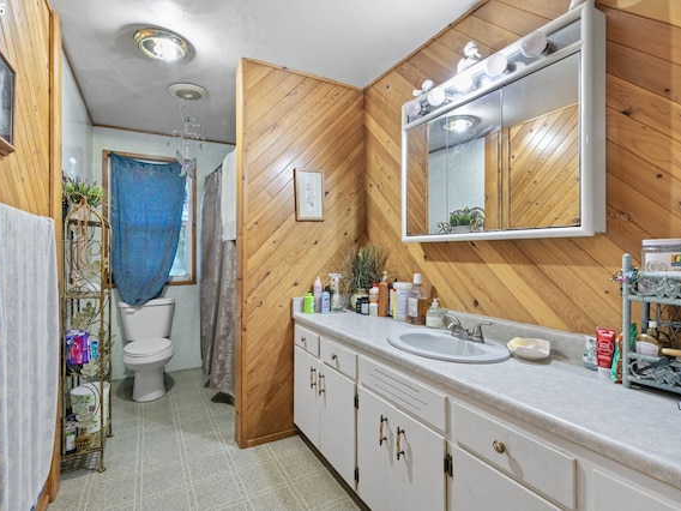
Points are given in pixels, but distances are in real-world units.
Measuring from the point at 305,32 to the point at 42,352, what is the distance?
1948 mm

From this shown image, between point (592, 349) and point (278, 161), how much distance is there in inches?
76.9

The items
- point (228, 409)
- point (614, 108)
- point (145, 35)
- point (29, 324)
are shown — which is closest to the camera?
point (29, 324)

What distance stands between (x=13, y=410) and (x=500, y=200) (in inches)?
73.2

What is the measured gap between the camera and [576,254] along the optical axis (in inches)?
53.8

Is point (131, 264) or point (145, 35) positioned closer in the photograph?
point (145, 35)

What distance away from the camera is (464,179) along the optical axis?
1.79 meters

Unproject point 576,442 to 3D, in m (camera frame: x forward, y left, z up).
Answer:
(0.81, -0.56, -0.44)

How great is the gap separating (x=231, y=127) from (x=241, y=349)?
220 centimetres

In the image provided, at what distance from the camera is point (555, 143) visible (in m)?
1.38

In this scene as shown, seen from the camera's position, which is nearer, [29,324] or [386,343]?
[29,324]

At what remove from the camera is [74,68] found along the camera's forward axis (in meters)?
2.24

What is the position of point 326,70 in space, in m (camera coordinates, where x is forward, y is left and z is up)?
(2.33, 0.10, 1.28)

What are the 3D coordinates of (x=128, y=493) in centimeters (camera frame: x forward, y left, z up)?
(175, 111, -125)

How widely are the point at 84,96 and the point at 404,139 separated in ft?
8.25

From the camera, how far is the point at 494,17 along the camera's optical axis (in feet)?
5.46

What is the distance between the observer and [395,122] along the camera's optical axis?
229cm

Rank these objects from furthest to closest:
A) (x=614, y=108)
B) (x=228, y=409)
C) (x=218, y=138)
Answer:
1. (x=218, y=138)
2. (x=228, y=409)
3. (x=614, y=108)

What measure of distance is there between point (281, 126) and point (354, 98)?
2.16ft

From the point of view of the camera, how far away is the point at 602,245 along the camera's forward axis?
1292 mm

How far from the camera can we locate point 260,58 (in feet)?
7.13

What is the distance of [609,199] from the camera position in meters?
1.27

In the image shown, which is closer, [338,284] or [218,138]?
[338,284]
